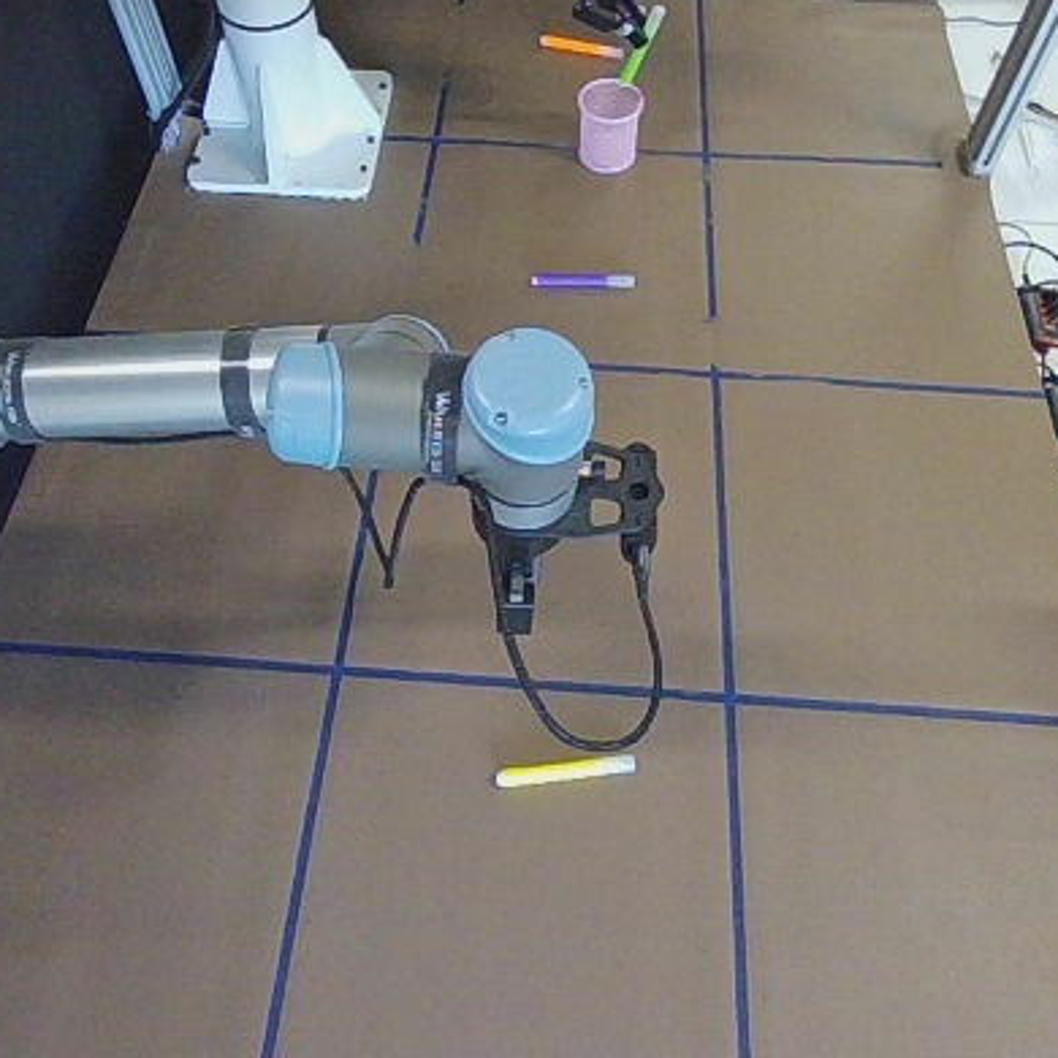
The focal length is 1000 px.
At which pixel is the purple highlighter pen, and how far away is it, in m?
(538, 280), 1.320 m
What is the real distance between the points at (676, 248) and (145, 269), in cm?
71.3
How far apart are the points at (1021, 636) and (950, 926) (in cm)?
30.3
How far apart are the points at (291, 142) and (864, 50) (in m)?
0.919
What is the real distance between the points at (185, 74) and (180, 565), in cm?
72.0
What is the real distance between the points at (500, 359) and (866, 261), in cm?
91.7
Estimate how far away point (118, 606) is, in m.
1.061
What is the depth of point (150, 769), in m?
0.967
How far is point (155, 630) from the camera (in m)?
1.049
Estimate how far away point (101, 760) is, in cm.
97.1
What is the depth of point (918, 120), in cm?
151.1
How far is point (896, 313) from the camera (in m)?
1.296
